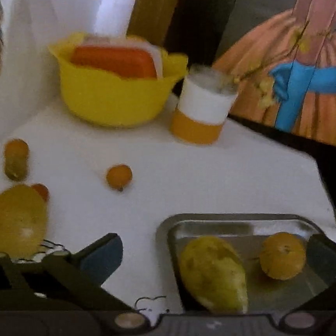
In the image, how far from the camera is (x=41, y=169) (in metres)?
0.318

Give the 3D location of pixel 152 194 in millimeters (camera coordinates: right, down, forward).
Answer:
(-18, 30, 335)

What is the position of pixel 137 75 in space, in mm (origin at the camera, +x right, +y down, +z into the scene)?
(-44, -124, 375)

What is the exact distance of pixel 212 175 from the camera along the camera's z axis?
1.291 ft

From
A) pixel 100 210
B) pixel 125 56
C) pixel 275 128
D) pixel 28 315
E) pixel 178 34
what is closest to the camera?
pixel 28 315

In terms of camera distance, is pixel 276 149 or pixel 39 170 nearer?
pixel 39 170

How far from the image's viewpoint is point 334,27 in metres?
0.639

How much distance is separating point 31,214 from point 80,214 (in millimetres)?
75

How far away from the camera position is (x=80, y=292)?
7.6 cm

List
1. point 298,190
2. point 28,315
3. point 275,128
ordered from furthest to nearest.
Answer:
point 275,128 > point 298,190 > point 28,315

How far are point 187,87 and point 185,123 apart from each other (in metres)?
0.055

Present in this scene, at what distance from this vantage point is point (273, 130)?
2.762 ft

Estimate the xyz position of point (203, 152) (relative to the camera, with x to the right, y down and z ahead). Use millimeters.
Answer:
(53, -24, 435)

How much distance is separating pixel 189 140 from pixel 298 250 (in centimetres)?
24.2

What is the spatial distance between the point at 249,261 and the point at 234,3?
63.0 centimetres

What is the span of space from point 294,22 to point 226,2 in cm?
19.2

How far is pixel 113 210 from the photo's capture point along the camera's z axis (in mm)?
299

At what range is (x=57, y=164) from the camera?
332mm

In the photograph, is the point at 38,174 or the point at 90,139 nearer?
the point at 38,174

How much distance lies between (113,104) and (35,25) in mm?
156

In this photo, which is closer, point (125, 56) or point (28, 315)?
point (28, 315)

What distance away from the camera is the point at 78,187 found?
0.312 m

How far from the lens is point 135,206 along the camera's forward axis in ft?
1.022
